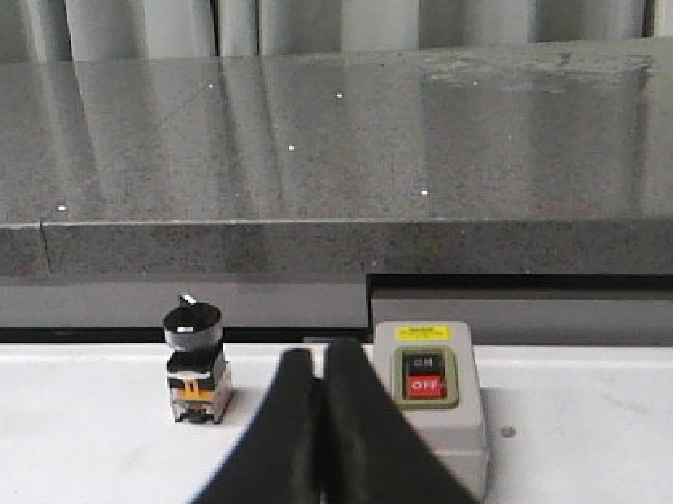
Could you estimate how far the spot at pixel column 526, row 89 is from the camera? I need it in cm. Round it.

Approx. 84 centimeters

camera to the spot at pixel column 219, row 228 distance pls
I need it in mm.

Approx. 529 millimeters

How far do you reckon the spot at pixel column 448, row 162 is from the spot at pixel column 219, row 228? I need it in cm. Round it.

Approx. 20 centimeters

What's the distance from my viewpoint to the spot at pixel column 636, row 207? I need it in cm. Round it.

Approx. 51 centimeters

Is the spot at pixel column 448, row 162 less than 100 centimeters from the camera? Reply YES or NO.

YES

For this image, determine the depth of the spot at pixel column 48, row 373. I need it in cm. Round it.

Approx. 55 centimeters

